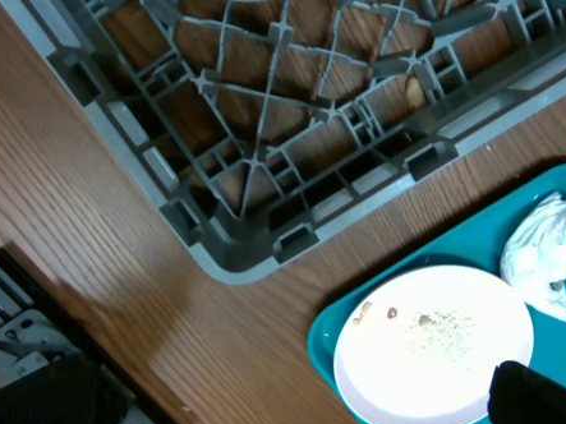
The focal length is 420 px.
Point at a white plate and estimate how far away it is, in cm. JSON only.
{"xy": [415, 397], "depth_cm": 41.4}
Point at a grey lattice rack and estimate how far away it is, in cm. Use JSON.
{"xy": [243, 240], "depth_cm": 29.7}
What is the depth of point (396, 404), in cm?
41.4
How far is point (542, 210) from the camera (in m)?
0.35
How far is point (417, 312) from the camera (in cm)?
38.3
